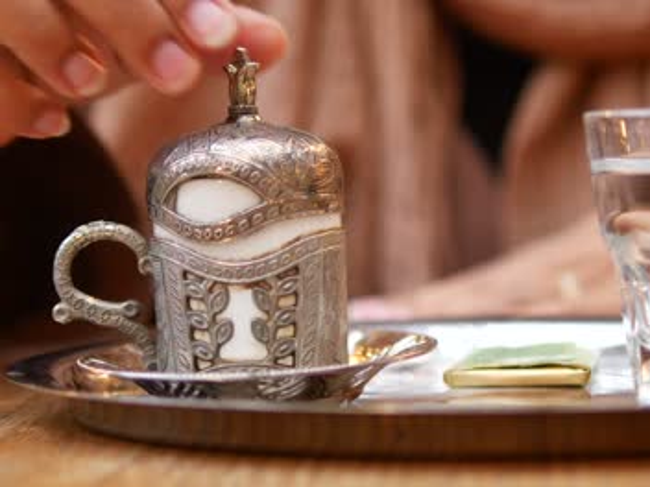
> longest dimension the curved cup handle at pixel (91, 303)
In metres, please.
0.048 m
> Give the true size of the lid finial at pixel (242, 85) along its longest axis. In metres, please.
0.021 m
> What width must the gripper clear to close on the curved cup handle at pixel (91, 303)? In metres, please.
0.031 m
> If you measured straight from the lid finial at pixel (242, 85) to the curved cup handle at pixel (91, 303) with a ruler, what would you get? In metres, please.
0.081 m
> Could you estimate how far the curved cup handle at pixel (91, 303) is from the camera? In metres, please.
0.628 m
